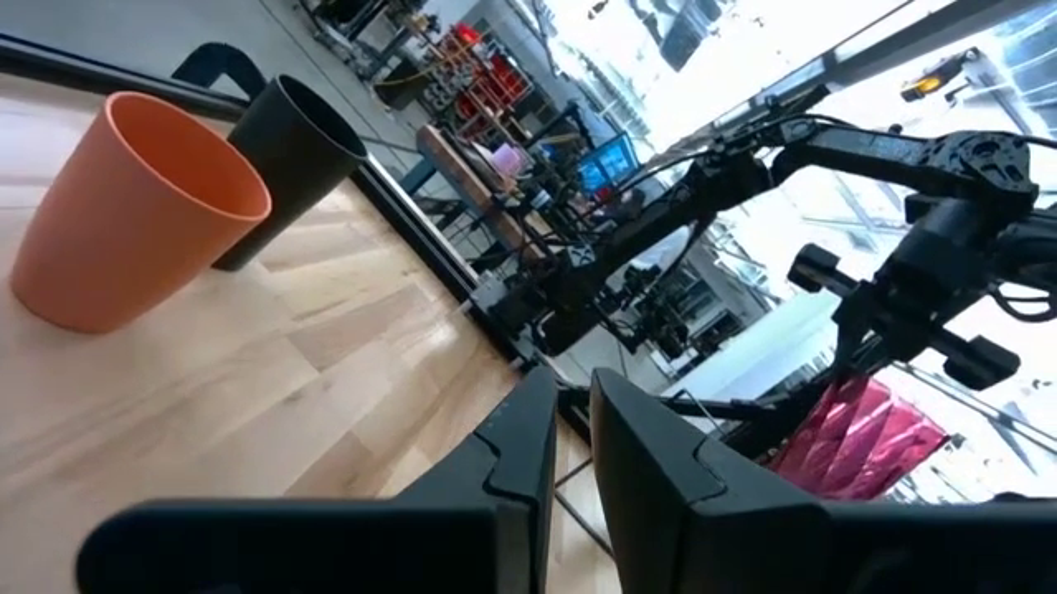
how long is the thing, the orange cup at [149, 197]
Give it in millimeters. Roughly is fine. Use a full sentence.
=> A ruler laid along the orange cup at [149, 197] would read about 117mm.
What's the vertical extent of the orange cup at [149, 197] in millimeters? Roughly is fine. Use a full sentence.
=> The orange cup at [149, 197] rises 105mm from the table.
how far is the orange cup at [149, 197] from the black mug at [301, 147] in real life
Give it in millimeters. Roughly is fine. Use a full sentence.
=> The segment joining the black mug at [301, 147] and the orange cup at [149, 197] has a length of 134mm.
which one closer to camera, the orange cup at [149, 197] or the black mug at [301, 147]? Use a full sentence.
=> Weighing the orange cup at [149, 197] against the black mug at [301, 147] for camera distance, the nearer is the orange cup.
